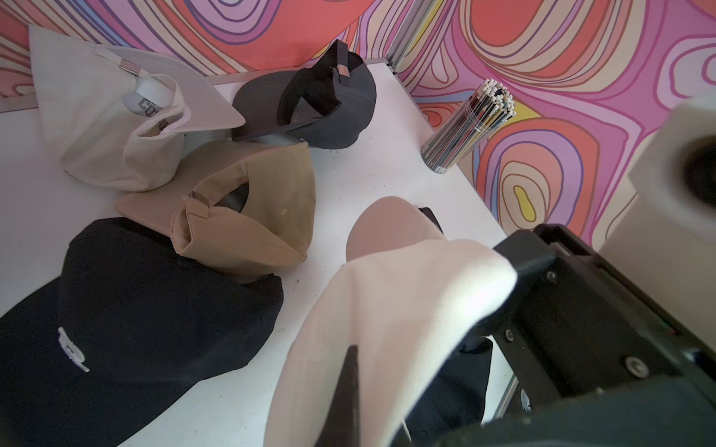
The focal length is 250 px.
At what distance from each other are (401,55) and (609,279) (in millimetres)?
773

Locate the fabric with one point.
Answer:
[387,309]

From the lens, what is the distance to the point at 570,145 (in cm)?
52.6

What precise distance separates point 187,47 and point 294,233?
1.087 ft

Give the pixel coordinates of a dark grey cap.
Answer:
[329, 104]

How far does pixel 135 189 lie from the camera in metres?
0.30

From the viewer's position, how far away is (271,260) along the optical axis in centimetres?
29.2

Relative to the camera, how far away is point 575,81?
485 mm

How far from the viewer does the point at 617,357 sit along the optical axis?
0.10 meters

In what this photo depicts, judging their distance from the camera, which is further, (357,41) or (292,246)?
(357,41)

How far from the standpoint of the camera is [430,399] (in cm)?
36.0

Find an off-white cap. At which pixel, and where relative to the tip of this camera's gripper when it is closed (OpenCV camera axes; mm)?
[116,116], offset (-320, -178, 233)

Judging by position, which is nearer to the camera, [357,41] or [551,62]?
[551,62]

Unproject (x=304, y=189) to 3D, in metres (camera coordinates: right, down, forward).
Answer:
(-0.079, -0.042, 0.363)

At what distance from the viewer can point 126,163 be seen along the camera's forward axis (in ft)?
0.92

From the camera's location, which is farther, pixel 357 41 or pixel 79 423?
pixel 357 41

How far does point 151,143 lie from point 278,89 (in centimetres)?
23.3

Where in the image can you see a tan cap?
(248, 216)

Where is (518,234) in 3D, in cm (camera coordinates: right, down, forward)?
(8.2, 0.7, 12.9)

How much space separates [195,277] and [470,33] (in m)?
0.71

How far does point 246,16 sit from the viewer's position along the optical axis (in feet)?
1.36
